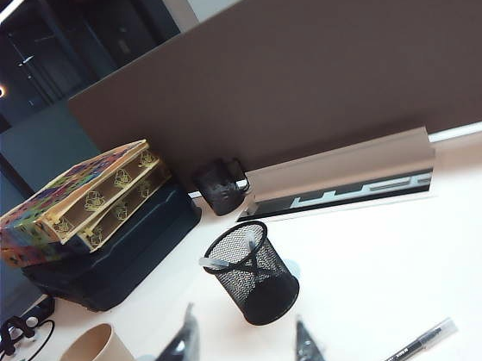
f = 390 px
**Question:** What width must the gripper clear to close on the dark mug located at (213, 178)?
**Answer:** About 97 millimeters.

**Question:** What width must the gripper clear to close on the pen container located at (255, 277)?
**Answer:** About 76 millimeters.

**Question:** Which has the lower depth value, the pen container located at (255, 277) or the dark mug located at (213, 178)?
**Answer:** The pen container.

